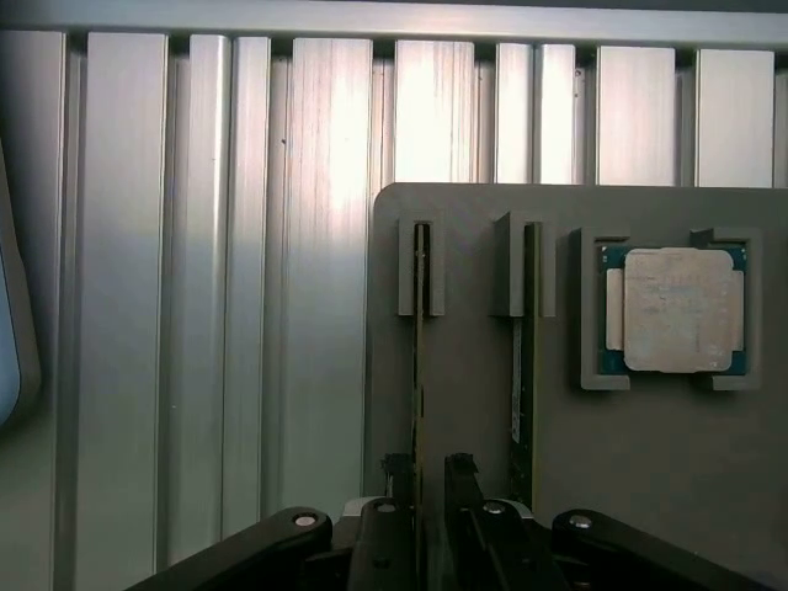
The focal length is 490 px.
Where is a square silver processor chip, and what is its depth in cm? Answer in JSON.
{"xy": [682, 298], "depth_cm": 16.7}
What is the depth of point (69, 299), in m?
0.19
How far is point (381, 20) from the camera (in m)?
0.19
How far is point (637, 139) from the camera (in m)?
0.19
